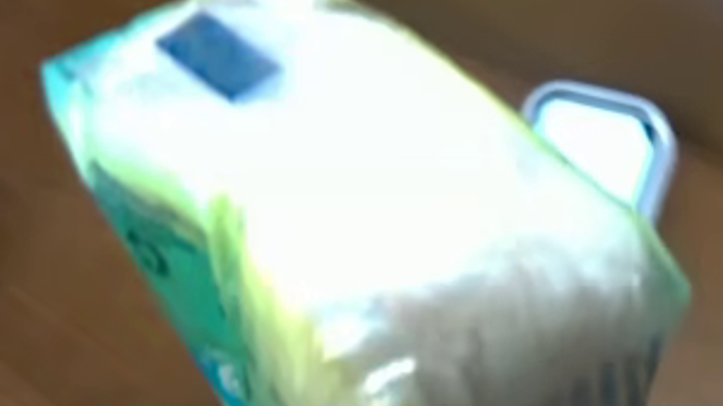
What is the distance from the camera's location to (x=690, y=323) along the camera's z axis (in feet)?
1.48

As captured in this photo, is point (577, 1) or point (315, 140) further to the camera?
point (577, 1)

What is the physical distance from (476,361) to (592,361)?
0.039 ft

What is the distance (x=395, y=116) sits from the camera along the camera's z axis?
7.9 cm

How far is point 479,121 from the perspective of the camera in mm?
79

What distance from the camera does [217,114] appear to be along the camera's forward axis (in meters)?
0.08

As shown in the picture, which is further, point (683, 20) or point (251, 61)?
point (683, 20)

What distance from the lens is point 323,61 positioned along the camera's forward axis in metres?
0.08

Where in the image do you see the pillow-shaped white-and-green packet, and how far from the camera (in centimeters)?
[359,282], 6.6 centimeters

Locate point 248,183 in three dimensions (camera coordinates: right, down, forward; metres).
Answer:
(-0.010, -0.002, 0.073)

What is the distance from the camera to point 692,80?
0.48m

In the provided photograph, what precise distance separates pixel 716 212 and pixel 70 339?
440 mm

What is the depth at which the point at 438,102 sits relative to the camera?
8.1 centimetres

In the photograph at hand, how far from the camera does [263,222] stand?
0.07 m

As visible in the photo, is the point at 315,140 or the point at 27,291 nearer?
the point at 315,140

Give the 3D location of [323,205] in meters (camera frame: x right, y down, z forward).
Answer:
(-0.003, 0.000, 0.071)

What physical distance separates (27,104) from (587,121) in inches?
18.47

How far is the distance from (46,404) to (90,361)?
0.121ft
